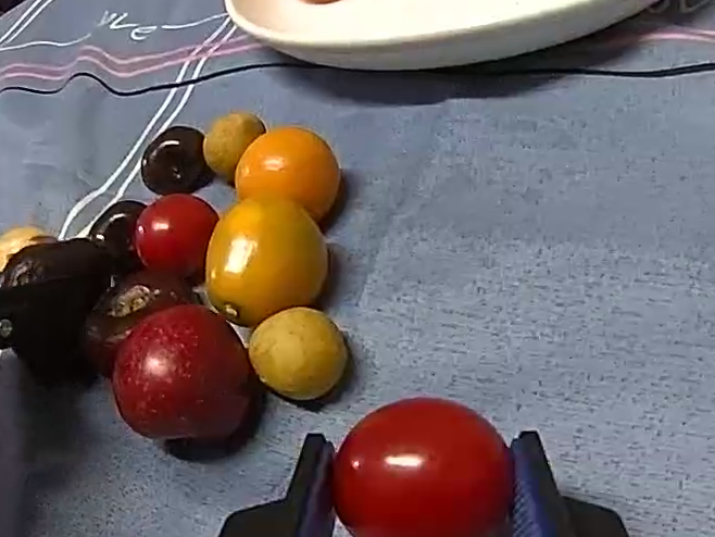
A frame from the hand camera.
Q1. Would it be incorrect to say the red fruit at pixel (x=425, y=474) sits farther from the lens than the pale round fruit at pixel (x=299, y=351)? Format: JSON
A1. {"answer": "yes"}

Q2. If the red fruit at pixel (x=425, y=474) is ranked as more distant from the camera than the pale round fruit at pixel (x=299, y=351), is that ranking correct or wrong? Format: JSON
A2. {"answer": "wrong"}

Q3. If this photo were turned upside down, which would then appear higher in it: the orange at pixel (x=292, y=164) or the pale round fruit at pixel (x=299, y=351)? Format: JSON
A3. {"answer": "the pale round fruit"}

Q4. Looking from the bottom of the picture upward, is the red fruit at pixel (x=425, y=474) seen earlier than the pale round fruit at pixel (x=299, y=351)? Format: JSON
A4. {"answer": "yes"}

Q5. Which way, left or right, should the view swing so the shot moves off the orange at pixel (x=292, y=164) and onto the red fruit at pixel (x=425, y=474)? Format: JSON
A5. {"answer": "right"}

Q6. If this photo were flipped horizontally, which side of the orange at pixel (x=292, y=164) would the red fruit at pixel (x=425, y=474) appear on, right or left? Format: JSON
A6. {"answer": "left"}

